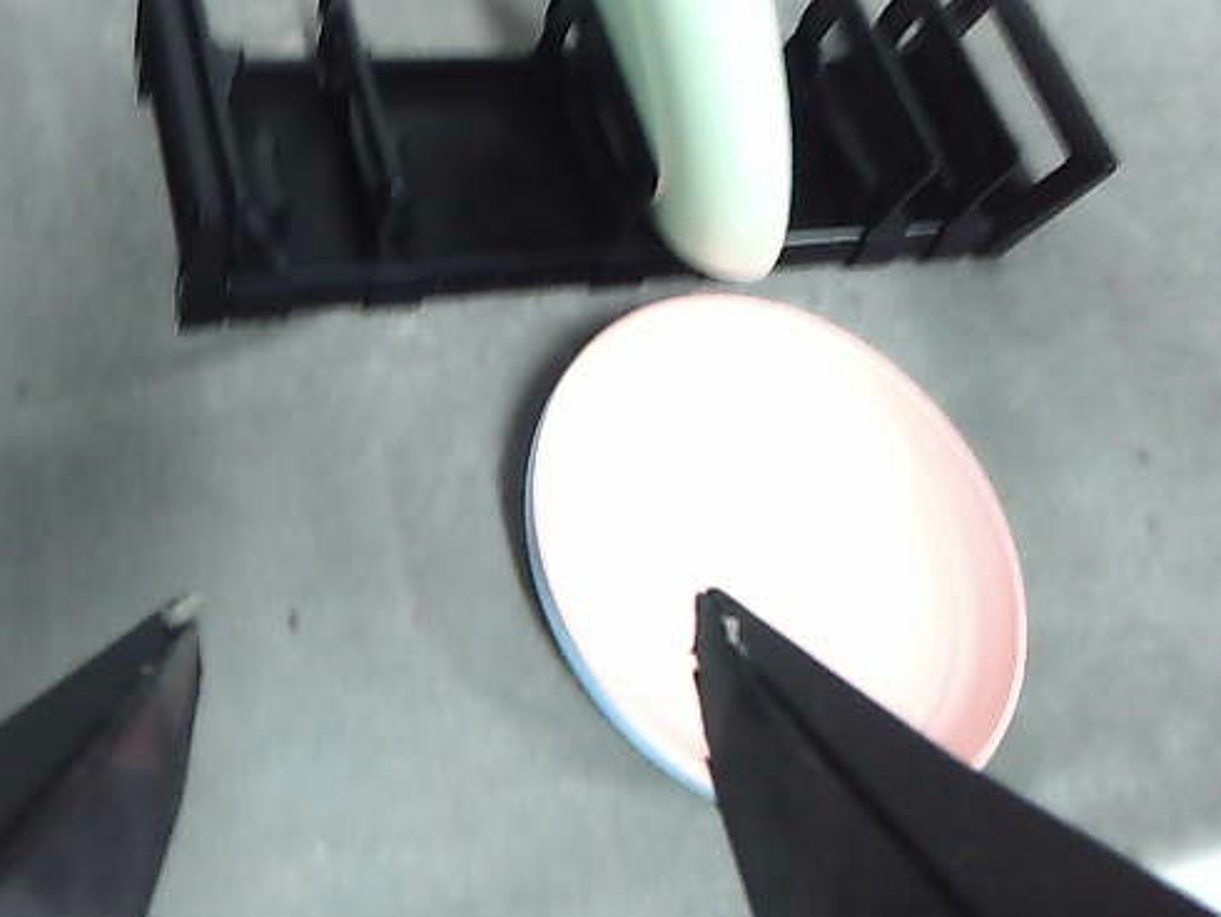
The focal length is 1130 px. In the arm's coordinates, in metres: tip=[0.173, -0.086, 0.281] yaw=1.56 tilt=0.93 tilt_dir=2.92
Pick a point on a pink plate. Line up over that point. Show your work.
Pink plate: at (781, 519)
Spot straight below the gripper: (221, 897)
Error right in the picture ≈ 0.206 m
Error up in the picture ≈ 0.140 m
Picture right, in the arm's axes = (cos(yaw), sin(yaw)) = (cos(1.56), sin(1.56)) = (0.011, 1.000)
Picture up, in the arm's axes = (-sin(yaw), cos(yaw)) = (-1.000, 0.011)
Move = error right · picture right + error up · picture up = 0.206 · (0.011, 1.000) + 0.140 · (-1.000, 0.011) = (-0.138, 0.208) m
Goal = tip + move = (0.173, -0.086) + (-0.138, 0.208) = (0.035, 0.122) m
Length of the move = √((-0.138)² + 0.208²) = 0.250 m
Lined up before the move (within 0.02 m)? 0.250 ≥ 0.02, so no
